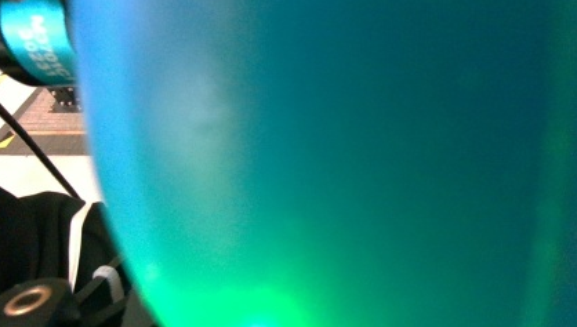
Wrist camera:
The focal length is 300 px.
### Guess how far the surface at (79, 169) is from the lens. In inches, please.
Approximately 42.9 in.

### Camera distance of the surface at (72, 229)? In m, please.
I'd estimate 0.345 m.

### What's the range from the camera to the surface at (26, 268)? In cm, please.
Around 29.1 cm.

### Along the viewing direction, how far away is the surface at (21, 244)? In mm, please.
Its depth is about 301 mm.

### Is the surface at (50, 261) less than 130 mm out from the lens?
No.

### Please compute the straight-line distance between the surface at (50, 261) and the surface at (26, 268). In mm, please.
Roughly 19 mm in a straight line.

